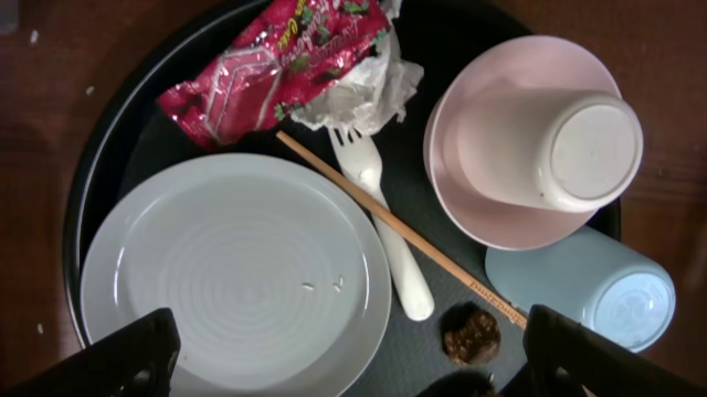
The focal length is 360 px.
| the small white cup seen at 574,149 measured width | 56mm |
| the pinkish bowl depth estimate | 214mm |
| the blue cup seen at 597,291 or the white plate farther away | the white plate |
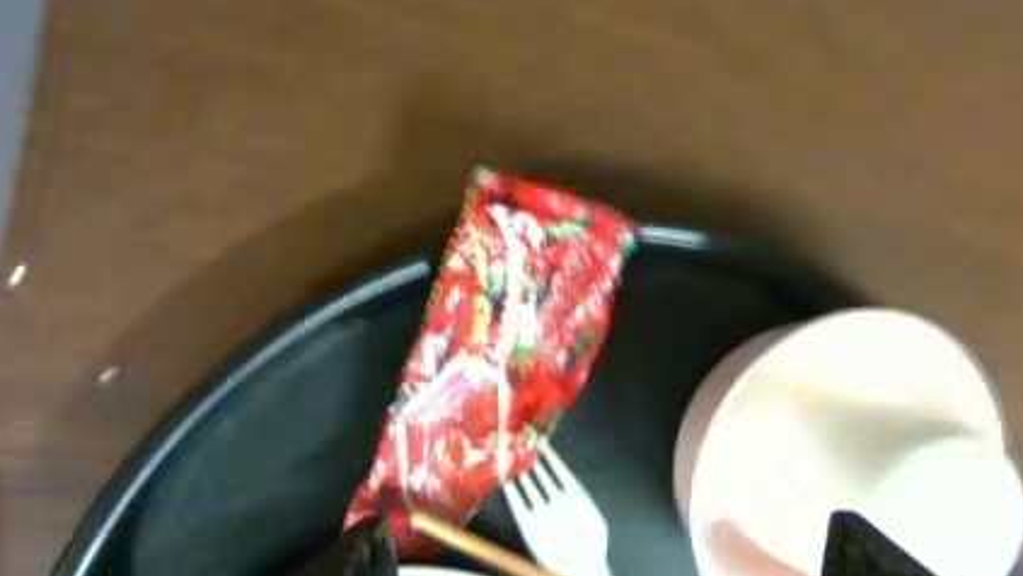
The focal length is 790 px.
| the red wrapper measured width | 54mm |
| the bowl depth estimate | 247mm |
